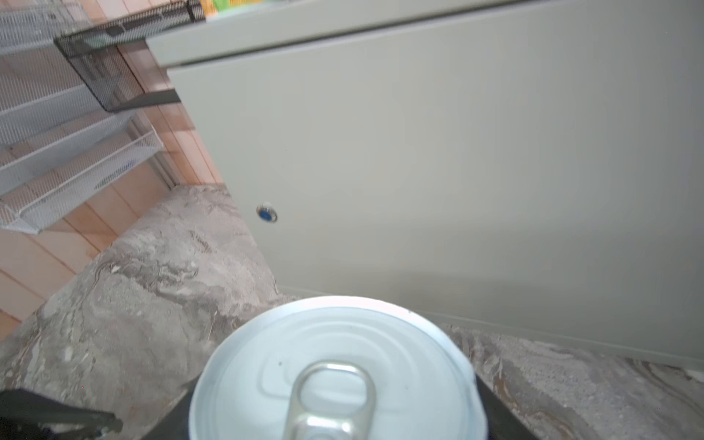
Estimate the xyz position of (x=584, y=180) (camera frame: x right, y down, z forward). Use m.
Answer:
(0.177, -0.023, 0.173)

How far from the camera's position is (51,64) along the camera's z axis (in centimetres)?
55.7

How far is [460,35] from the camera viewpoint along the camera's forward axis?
14.3 centimetres

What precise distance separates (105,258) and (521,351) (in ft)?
2.731

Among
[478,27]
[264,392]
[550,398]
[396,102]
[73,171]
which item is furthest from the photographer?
[73,171]

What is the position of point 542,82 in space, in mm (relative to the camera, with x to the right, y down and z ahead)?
(124, -74, 146)

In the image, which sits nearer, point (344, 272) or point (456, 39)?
point (456, 39)

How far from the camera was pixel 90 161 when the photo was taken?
0.579 m

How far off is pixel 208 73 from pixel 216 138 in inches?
2.37

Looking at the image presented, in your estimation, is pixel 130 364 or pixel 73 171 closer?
pixel 130 364

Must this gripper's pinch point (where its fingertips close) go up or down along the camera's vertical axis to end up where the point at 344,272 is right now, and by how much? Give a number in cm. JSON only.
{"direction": "down", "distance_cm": 2.2}

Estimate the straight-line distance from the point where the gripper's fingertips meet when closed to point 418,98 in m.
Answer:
0.159

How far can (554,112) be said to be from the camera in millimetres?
153

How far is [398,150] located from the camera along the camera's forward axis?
0.652 ft

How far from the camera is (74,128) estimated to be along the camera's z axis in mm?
566

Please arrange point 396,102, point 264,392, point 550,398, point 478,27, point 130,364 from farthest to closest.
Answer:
point 130,364 → point 550,398 → point 396,102 → point 478,27 → point 264,392

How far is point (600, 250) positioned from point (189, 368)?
49.6 centimetres

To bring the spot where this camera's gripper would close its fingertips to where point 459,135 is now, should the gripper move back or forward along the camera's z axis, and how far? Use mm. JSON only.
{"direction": "forward", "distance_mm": 83}

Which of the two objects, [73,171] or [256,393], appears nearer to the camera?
[256,393]

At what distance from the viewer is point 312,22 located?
0.160 m

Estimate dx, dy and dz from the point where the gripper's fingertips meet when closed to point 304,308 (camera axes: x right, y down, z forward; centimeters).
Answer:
(-1.1, -1.6, 0.3)

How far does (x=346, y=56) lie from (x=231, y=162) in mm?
161

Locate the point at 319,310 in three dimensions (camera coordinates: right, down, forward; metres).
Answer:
(-0.006, 0.035, 0.096)

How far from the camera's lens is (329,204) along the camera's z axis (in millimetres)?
260

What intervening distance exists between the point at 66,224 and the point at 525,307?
0.932 metres

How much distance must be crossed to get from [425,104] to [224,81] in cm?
16.1

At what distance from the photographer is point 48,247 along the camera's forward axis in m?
0.572
